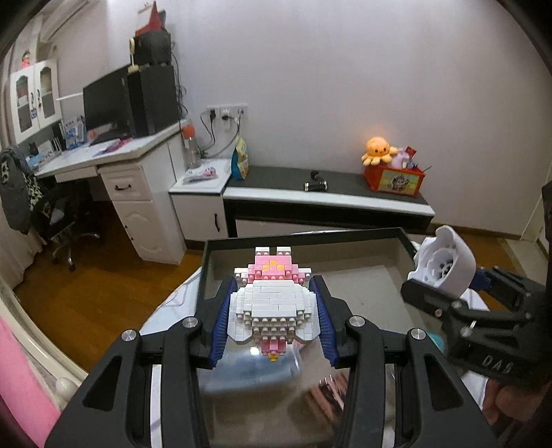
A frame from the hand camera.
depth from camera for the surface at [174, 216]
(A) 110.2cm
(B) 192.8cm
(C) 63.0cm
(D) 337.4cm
A
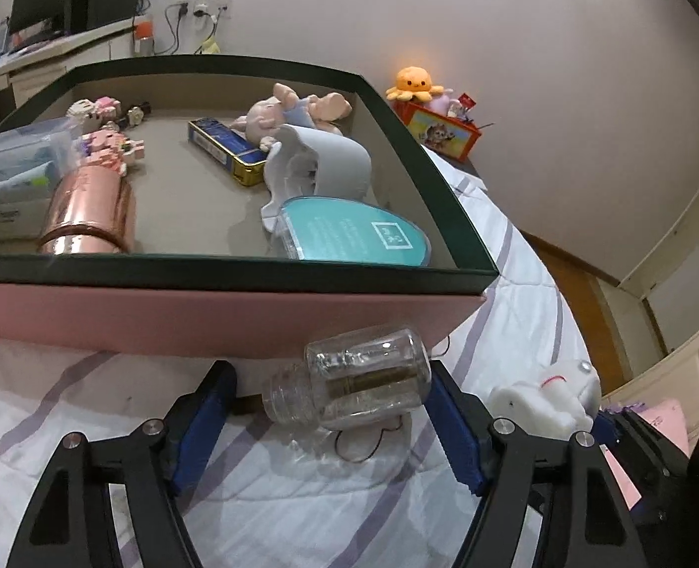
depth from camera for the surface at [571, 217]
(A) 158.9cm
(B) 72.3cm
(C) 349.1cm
A
